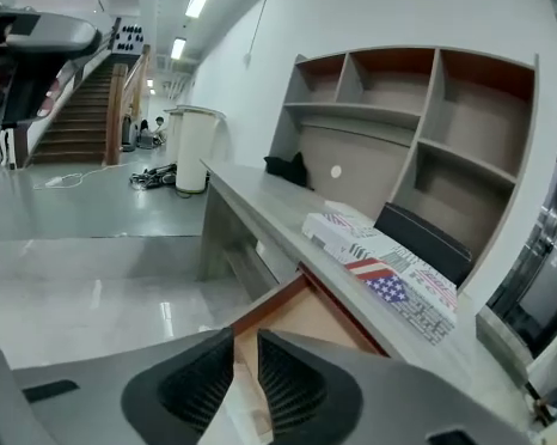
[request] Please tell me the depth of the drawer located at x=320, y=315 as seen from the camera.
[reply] around 12.0 inches
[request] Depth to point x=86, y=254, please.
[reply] around 24.1 inches
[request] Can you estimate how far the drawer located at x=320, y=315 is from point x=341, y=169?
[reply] around 23.3 inches
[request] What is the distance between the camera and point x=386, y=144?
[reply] around 22.5 inches
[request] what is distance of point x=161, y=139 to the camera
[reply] around 164.4 inches
